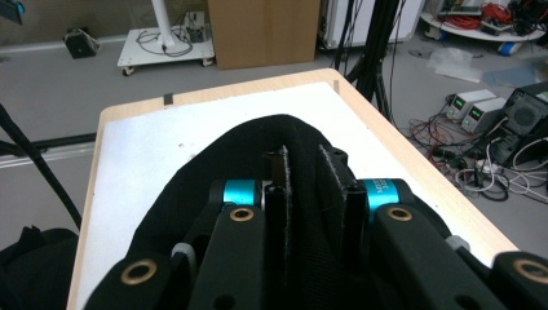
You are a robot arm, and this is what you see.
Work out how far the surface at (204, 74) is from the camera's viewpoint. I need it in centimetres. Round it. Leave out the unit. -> 202
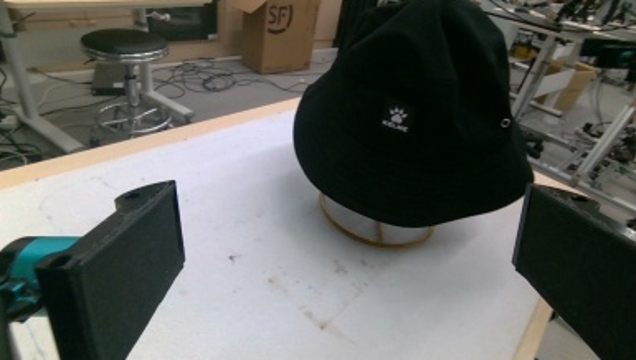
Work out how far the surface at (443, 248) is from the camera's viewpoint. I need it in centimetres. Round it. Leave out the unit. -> 45
